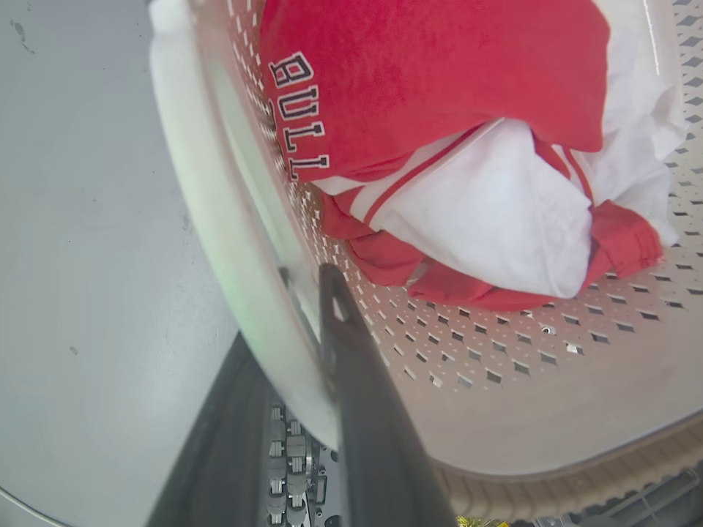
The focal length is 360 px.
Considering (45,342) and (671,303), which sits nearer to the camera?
(671,303)

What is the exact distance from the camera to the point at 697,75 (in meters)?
0.247

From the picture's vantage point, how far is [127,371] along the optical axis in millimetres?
476

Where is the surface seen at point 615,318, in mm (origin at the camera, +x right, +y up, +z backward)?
(132, -28, -191)

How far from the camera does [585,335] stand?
0.186m

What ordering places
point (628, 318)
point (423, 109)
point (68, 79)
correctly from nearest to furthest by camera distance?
point (423, 109), point (628, 318), point (68, 79)

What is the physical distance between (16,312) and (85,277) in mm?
109

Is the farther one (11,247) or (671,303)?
(11,247)

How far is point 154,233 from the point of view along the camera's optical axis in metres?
0.440

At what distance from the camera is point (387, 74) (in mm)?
144

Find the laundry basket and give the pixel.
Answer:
(578, 410)

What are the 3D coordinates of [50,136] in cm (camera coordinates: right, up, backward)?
(-36.2, 15.4, -38.5)

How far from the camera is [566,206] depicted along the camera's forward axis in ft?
0.584

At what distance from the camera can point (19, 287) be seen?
1.378 ft

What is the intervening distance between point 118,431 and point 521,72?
2.063 feet

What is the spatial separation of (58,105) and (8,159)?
0.093 m

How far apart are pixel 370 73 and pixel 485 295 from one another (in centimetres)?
12.8

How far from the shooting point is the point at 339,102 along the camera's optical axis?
0.496ft
